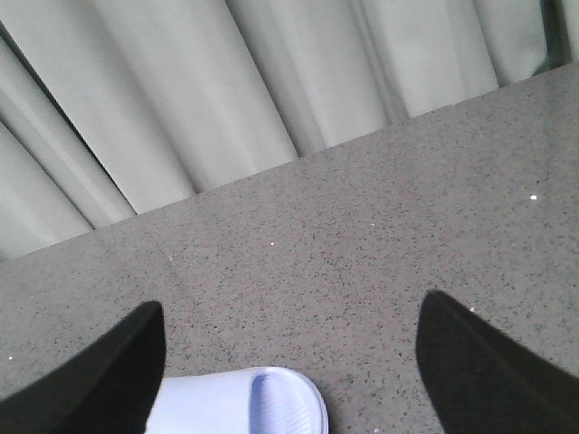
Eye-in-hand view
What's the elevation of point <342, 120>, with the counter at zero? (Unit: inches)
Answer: 1.2 inches
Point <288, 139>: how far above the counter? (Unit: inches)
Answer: 1.2 inches
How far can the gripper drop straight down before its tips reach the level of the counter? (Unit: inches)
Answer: 8.3 inches
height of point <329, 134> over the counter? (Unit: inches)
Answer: 0.7 inches
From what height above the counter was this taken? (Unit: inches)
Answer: 11.8 inches
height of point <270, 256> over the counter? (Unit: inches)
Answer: 0.0 inches
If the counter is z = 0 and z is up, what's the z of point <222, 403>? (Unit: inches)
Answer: 1.7 inches
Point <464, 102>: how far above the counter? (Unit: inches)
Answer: 0.0 inches
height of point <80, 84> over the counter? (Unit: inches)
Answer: 7.9 inches
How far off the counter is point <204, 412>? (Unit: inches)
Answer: 1.9 inches
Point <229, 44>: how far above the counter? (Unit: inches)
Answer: 7.1 inches
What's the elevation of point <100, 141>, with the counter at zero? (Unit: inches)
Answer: 4.9 inches
